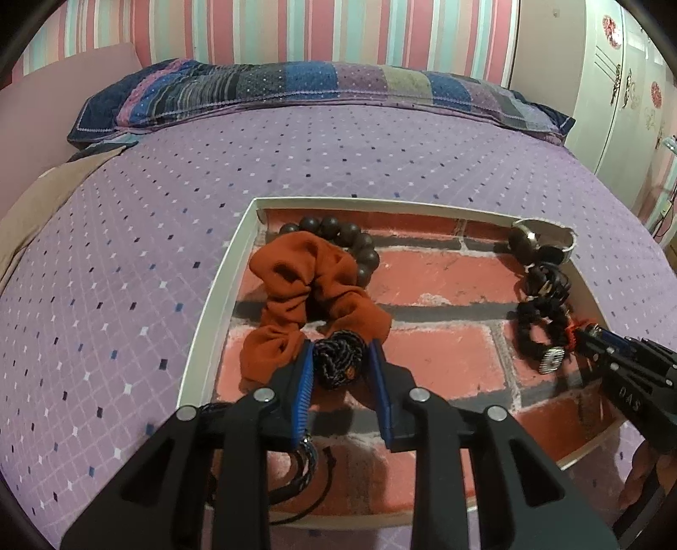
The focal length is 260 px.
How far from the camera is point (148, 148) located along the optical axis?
472 millimetres

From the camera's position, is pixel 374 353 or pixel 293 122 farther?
pixel 293 122

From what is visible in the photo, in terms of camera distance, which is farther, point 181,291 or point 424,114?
point 424,114

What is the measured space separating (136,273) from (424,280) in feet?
0.900

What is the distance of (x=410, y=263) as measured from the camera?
0.726ft

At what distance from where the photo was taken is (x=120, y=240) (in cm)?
23.7

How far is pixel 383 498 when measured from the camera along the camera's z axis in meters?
0.102

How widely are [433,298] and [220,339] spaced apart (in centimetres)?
16.0

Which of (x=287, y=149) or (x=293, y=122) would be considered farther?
(x=293, y=122)

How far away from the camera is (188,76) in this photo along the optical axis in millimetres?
732

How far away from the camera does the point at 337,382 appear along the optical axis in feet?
0.375

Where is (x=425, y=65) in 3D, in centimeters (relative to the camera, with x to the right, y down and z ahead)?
(48.3, -118.5, 103.5)

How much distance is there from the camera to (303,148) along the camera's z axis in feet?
1.297

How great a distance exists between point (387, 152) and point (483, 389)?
0.375 m

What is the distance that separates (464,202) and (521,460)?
0.313 meters

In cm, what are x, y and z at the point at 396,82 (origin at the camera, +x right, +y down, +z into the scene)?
(18.9, -64.0, 66.4)

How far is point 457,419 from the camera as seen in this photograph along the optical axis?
0.062 m

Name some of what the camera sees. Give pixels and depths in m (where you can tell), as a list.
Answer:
- orange scrunchie [305,288]: 0.153 m
- dark braided bracelet [339,360]
- tray [220,271]: 0.164 m
